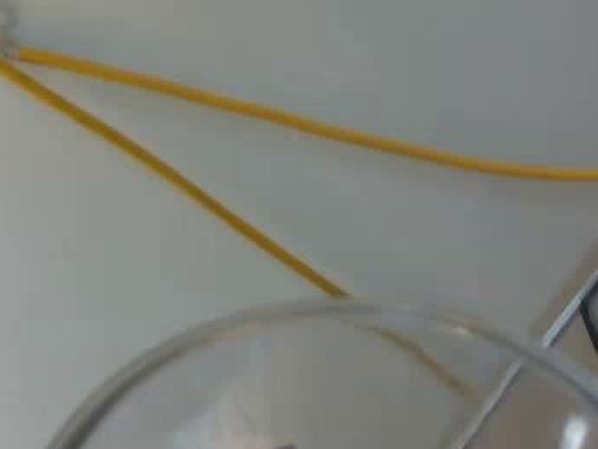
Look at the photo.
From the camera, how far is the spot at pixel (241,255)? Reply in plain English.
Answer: Roughly 96.7 cm.
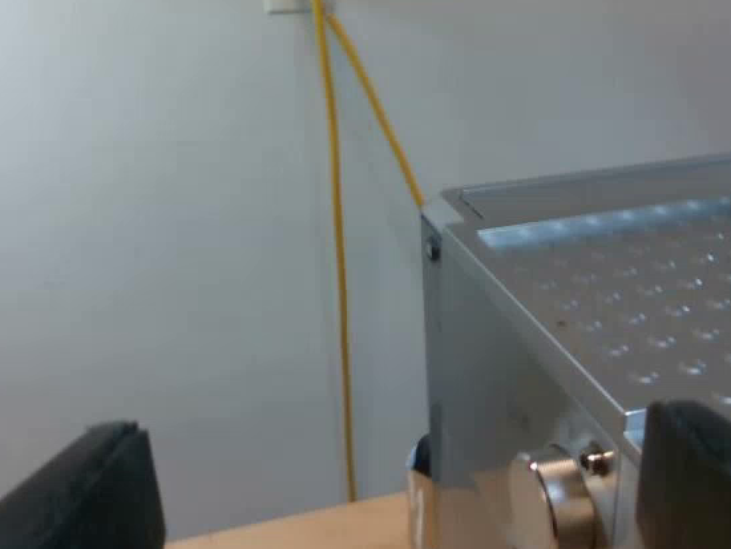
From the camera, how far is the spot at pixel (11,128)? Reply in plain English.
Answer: Roughly 95.8 cm.
